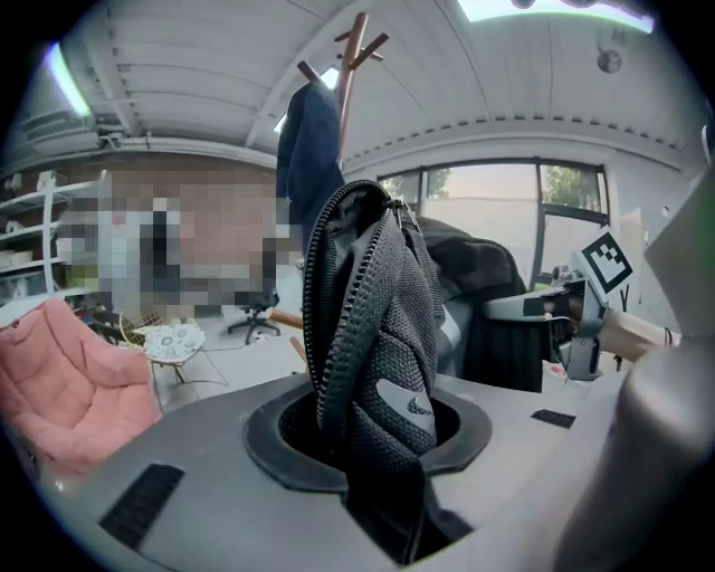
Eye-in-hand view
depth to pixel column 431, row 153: 6.7 feet.
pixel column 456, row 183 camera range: 6.9 feet.
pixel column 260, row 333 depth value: 6.0 feet.
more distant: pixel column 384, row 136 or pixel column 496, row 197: Pixel column 384, row 136.
